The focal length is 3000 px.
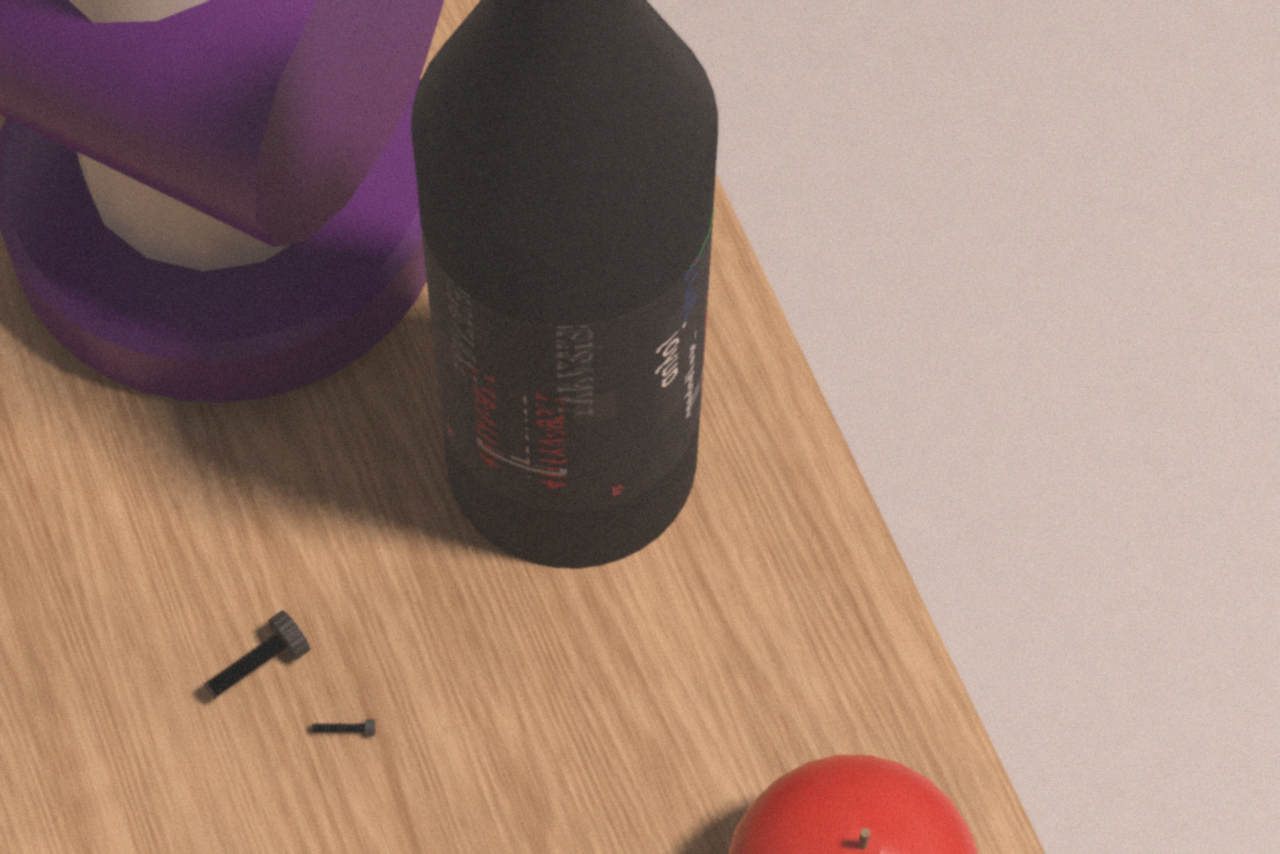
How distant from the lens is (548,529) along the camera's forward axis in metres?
0.865

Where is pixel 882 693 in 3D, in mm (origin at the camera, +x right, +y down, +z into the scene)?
(71, 78, 872)

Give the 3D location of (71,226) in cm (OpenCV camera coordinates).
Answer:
(-17.0, -6.0, 89.9)

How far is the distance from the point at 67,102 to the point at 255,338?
4.19 inches

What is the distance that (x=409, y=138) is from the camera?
91.4cm

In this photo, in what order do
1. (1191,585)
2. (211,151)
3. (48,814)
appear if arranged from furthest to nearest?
(1191,585) → (48,814) → (211,151)

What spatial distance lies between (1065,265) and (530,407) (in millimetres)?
1165

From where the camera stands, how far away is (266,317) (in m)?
0.886

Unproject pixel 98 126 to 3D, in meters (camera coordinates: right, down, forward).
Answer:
(-0.146, -0.081, 0.807)

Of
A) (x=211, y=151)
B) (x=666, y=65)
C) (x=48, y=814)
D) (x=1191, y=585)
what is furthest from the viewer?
(x=1191, y=585)

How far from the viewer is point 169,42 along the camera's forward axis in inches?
30.78

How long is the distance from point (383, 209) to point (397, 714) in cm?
15.3

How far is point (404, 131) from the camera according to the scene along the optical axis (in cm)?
91.6

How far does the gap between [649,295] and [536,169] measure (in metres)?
0.060

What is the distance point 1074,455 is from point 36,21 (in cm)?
115.3

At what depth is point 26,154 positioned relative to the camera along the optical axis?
0.910 meters

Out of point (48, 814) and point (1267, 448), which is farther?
point (1267, 448)

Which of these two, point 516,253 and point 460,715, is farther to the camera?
point 460,715

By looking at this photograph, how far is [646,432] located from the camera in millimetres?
823

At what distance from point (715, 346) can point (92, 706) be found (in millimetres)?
217

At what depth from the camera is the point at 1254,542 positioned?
1832mm

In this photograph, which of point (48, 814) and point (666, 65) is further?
point (48, 814)

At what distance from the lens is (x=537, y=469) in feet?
2.725
